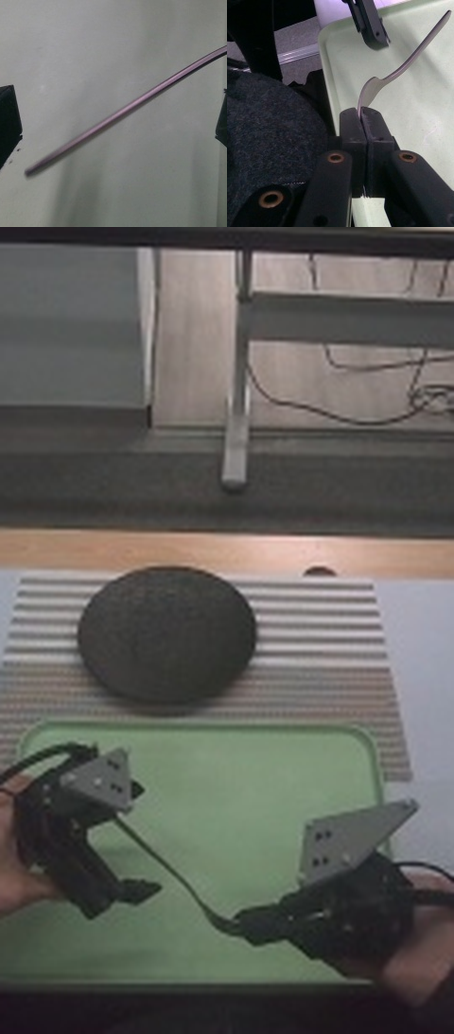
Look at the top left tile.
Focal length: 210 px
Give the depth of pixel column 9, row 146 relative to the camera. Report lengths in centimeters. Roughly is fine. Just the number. 8
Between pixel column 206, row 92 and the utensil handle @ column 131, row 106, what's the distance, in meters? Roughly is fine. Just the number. 0.07
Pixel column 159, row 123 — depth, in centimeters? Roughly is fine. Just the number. 17
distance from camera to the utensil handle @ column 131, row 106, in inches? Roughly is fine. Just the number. 7
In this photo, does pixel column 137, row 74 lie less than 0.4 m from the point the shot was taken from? Yes
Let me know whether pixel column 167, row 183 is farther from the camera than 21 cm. No
